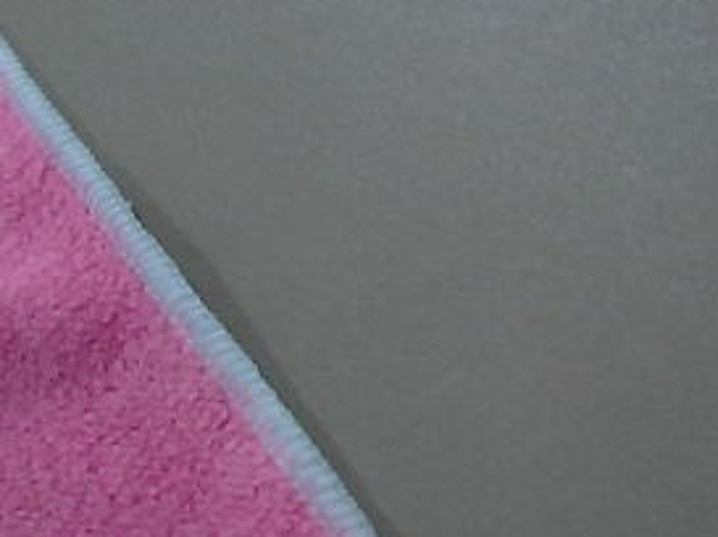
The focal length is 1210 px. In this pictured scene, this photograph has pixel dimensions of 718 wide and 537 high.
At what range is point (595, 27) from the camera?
0.639ft

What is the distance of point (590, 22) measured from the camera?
195 mm

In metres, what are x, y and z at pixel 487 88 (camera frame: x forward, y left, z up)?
(0.201, -0.021, 0.030)

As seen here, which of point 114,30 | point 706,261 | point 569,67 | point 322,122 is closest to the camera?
point 706,261

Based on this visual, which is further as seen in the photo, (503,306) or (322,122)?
(322,122)

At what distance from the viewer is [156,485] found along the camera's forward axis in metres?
0.208

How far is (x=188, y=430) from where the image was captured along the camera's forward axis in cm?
20.8

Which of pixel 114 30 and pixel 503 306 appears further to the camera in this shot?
pixel 114 30

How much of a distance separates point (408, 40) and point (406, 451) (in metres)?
0.071

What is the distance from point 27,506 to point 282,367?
0.053 m

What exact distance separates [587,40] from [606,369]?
0.054m

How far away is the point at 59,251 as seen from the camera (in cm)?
23.3

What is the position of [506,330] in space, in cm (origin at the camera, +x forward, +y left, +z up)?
(18.7, -2.3, -0.9)

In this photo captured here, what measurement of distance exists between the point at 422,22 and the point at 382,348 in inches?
2.24

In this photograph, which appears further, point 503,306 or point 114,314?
point 114,314

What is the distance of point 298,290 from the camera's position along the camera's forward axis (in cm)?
20.9

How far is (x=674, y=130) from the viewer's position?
18.3 centimetres

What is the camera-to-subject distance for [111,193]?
0.232 meters

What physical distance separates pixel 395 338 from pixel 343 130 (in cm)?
3.9

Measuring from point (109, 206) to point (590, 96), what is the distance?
0.299 feet

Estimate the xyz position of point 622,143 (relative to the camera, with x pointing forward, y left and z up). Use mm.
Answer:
(187, -41, 20)

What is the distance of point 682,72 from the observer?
18.5 centimetres

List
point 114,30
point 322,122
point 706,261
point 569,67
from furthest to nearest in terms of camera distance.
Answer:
point 114,30 > point 322,122 > point 569,67 > point 706,261
